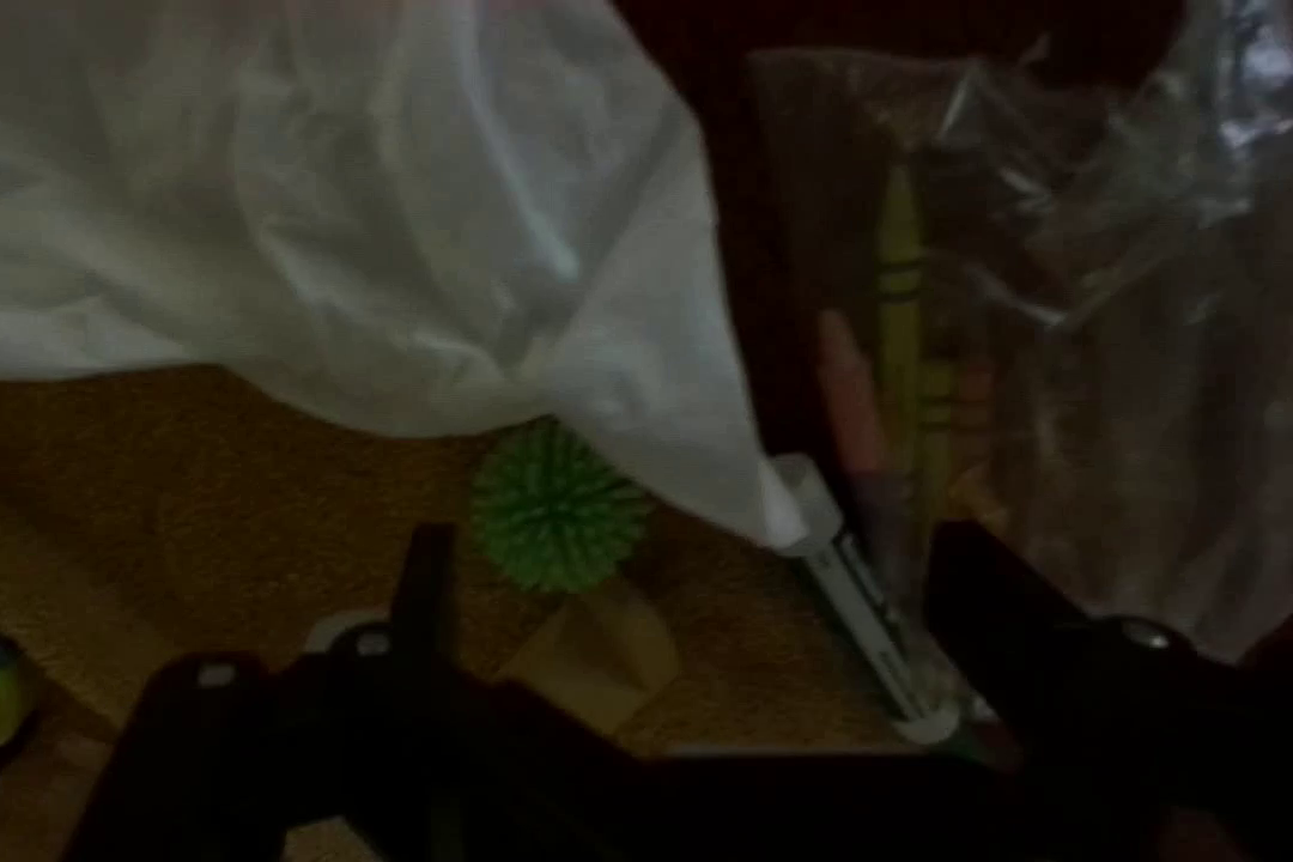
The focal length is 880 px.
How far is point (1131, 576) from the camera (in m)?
0.176
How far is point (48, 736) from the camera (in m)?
0.248
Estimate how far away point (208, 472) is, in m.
0.212
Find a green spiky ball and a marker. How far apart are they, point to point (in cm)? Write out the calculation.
Green spiky ball: pixel (560, 513), depth ≈ 18.4 cm
Marker: pixel (827, 552), depth ≈ 19.9 cm
Offset in the image plane ≈ 6.2 cm
Depth offset = 19.9 − 18.4 = 1.5 cm
Distance = √(offset in the image plane² + depth offset²) = √(6.2² + 1.5²) = 6.4 cm
